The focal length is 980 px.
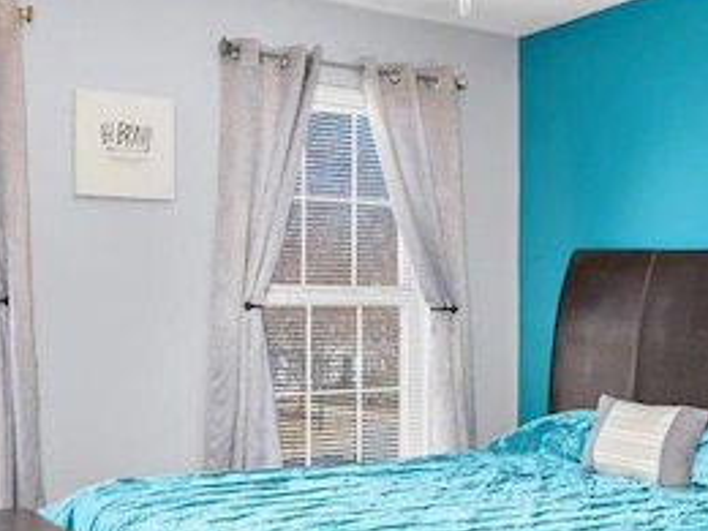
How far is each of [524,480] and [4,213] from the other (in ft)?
6.45

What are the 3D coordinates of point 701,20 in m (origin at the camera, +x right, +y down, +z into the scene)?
(1.36, -0.96, 4.02)

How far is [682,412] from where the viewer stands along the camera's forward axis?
3221 mm

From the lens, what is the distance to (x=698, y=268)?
3784 mm

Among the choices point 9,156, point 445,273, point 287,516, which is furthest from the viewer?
point 445,273

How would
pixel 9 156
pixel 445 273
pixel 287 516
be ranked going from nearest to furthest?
pixel 287 516 → pixel 9 156 → pixel 445 273

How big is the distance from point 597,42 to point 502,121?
1.92 ft

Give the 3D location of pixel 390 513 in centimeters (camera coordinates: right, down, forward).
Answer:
(9, 65, 253)

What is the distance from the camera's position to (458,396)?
439cm

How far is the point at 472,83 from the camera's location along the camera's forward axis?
15.5 ft

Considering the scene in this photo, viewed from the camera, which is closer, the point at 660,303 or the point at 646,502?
the point at 646,502

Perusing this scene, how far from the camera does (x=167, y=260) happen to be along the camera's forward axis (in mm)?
3788

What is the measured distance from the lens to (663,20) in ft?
13.7

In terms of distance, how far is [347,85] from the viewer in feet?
14.1

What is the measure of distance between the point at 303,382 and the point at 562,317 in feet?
3.77

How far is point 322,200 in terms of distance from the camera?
4.27m

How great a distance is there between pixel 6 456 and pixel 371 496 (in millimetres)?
1331

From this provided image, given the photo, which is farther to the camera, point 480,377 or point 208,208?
point 480,377

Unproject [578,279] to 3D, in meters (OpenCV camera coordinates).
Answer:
(0.95, 0.07, 4.25)

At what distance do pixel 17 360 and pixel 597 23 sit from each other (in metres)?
2.89

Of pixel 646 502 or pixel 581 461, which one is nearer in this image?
pixel 646 502

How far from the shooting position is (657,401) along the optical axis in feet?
12.3

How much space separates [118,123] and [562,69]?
83.6 inches
